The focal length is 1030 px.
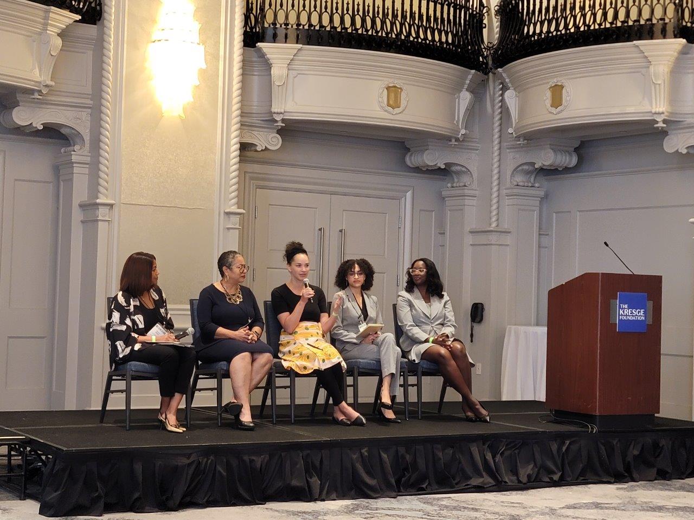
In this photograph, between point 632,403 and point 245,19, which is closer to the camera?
point 632,403

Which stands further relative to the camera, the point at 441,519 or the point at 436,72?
the point at 436,72

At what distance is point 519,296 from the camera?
29.0 feet

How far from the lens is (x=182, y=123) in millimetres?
7262

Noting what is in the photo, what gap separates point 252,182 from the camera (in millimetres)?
8344

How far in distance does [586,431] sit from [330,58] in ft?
11.3

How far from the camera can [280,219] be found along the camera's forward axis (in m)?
8.50

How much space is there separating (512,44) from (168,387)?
4304 millimetres

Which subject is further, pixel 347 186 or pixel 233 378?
pixel 347 186

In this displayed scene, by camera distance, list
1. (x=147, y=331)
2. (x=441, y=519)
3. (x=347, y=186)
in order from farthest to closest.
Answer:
(x=347, y=186)
(x=147, y=331)
(x=441, y=519)

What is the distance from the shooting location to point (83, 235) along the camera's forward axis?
7230 millimetres

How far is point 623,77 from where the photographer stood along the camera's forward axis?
24.5 ft

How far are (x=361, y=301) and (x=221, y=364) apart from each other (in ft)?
3.65

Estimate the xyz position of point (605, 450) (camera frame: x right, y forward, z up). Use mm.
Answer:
(1498, 5949, -1103)

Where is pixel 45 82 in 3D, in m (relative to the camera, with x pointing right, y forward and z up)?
(-2.00, 6.82, 1.18)

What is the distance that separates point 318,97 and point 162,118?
1256 mm

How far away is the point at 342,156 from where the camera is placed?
8773 mm

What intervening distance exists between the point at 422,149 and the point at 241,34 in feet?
6.65

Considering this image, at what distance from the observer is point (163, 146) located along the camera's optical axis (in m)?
7.16

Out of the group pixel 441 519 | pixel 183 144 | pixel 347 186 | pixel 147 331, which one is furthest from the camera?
pixel 347 186

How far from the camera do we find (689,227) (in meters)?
7.93

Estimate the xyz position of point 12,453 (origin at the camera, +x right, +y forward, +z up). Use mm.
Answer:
(-1830, 5629, -1058)

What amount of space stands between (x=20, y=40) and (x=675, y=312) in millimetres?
5177
